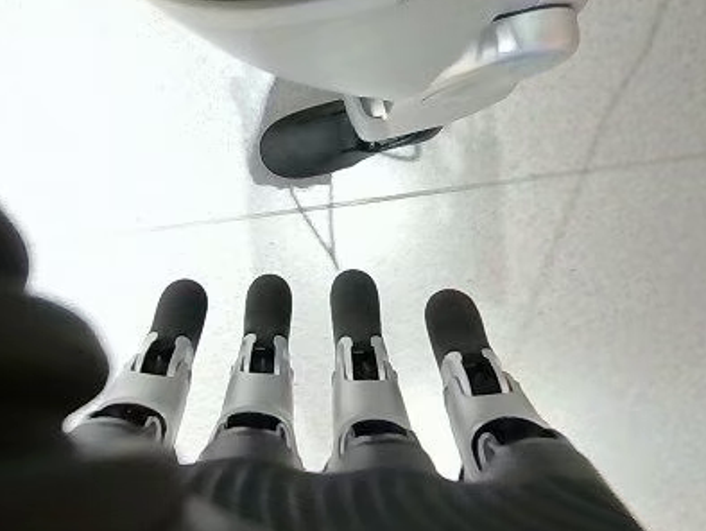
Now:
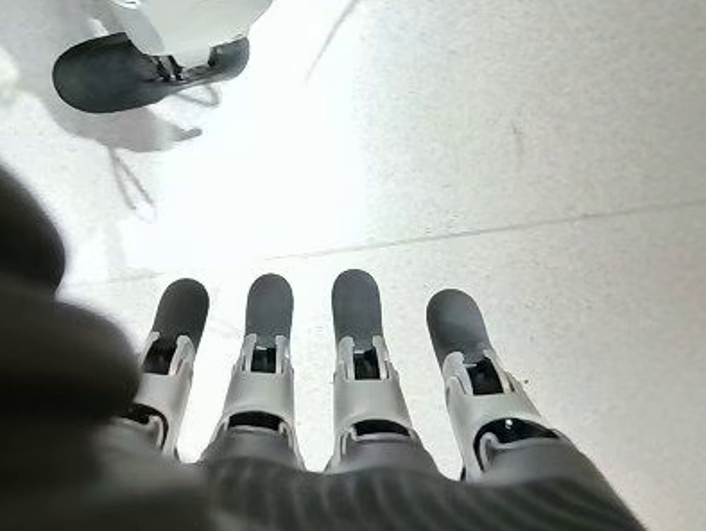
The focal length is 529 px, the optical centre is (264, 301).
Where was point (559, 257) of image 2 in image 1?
[536, 215]
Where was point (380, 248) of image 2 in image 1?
[323, 208]
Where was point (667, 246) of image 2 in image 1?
[680, 200]
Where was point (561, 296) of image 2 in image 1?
[543, 260]
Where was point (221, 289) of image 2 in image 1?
[161, 249]
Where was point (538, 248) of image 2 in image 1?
[508, 205]
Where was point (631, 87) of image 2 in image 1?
[609, 17]
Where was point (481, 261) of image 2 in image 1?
[439, 220]
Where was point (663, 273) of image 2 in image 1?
[678, 233]
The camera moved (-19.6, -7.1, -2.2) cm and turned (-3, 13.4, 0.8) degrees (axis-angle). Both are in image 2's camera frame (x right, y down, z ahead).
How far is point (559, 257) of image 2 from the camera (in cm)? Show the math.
Same point in image 1: (536, 215)
Lens distortion: small
Corrected for the turn = (536, 215) rotated by (3, -13.4, -0.8) degrees = (395, 192)
Disparity in x = 395 - 559 = -164 px
Pixels from centre = 395 - 264 = 131 px
Depth = (focal length * move right - pixels from centre * move ahead) / disparity = (529 * (-19.6) - 131 * (-2.2)) / (-164) = (-10368.4 - (-288.2)) / (-164) = -10080.2 / (-164) = 61.5 cm
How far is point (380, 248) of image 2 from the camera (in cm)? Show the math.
Same point in image 1: (323, 208)
Lens distortion: small
Corrected for the turn = (323, 208) rotated by (3, -13.4, -0.8) degrees = (197, 179)
Disparity in x = 197 - 380 = -183 px
Pixels from centre = 197 - 264 = -67 px
Depth = (focal length * move right - pixels from centre * move ahead) / disparity = (529 * (-19.6) - (-67) * (-2.2)) / (-183) = (-10368.4 - 147.4) / (-183) = -10515.8 / (-183) = 57.5 cm
